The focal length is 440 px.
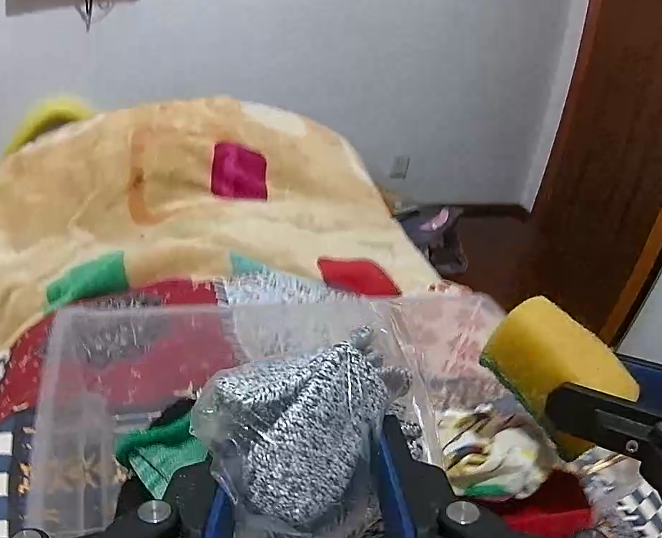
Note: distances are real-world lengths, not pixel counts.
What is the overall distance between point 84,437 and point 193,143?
48.7cm

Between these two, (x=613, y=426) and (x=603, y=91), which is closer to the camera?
(x=613, y=426)

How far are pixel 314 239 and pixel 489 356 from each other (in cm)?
42.5

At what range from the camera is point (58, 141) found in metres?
0.54

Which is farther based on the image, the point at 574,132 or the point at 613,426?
the point at 574,132

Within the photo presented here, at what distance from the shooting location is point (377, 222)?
693 mm

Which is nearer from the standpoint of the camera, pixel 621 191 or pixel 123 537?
pixel 123 537

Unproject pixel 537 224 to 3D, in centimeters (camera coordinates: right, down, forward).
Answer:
(110.8, -26.0, 217.1)

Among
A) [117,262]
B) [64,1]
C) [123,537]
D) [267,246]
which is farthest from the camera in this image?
[64,1]

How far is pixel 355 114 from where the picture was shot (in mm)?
1584

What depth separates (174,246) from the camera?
0.44 meters

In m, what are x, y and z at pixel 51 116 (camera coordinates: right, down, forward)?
(-0.834, -0.490, 1.083)

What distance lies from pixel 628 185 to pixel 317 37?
142.7 centimetres

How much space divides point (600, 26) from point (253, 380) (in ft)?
7.64

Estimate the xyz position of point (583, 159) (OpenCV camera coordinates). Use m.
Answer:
(1.218, -0.559, 1.839)

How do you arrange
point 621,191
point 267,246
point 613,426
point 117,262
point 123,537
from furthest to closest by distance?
point 621,191 → point 267,246 → point 117,262 → point 613,426 → point 123,537

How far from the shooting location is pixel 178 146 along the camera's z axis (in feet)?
1.88

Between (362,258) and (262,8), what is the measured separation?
3.562 feet

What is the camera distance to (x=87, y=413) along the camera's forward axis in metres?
0.19

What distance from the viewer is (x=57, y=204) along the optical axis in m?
0.50

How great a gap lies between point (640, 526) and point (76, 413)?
0.36 meters

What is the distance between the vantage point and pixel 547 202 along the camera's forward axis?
2.09 meters

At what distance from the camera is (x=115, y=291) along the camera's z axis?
1.311 feet
